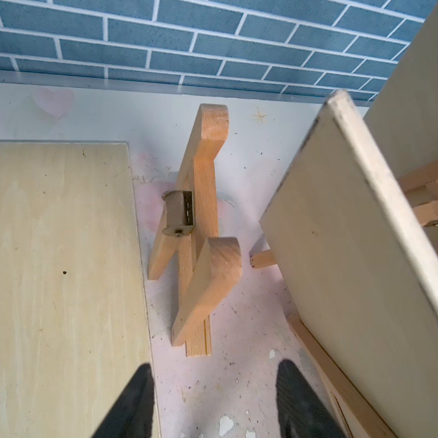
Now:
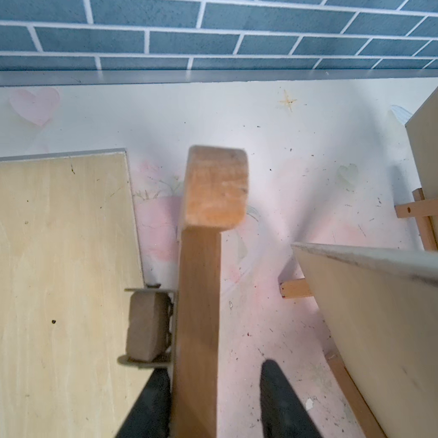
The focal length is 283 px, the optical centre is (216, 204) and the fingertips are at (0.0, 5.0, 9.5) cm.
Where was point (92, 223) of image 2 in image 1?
[98, 197]
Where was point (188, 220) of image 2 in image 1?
[202, 136]
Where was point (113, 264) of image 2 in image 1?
[115, 231]
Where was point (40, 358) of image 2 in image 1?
[52, 300]
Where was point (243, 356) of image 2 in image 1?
[219, 312]
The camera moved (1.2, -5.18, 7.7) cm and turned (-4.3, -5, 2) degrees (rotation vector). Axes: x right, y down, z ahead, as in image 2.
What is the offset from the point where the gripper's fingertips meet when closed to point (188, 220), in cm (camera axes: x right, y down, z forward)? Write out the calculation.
Same point in image 1: (202, 136)
Lens distortion: small, but non-square pixels can throw off triangulation
Estimated depth ≈ 7.8 cm
Right of the camera = (x - centre x) · depth / focal length = (188 - 216) · 7.8 / 283 = -0.8 cm
Down from the camera = (y - centre y) · depth / focal length = (220 - 204) · 7.8 / 283 = 0.4 cm
From the fingertips = (right, down, depth) - fingertips = (-0.8, 0.4, 7.8) - (0.0, 5.0, 9.5) = (-0.8, -4.6, -1.7) cm
Would the fingertips close on that exact spot? no
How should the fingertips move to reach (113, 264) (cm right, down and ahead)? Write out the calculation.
Same point in image 1: (115, 231)
Lens distortion: small
With the camera's turn undone = (115, 231) rotated by (4.3, 5, -2) degrees = (143, 212)
Shift in y = 212 - 264 = -52 px
Pixels from centre = 212 - 204 = 8 px
Depth = (focal length · move down - pixels from centre · move ahead) / shift = (283 · (-5.18) - 8 · 7.7) / (-52) = (-1465.94 - 61.6) / (-52) = -1527.54 / (-52) = 29.4 cm
Right of the camera ≈ -10.6 cm
Down from the camera ≈ 5.8 cm
From the fingertips = (right, down, depth) - fingertips = (-10.6, 5.8, 29.4) - (0.0, 5.0, 9.5) = (-10.6, 0.8, 19.9) cm
Would the fingertips close on that exact spot? no
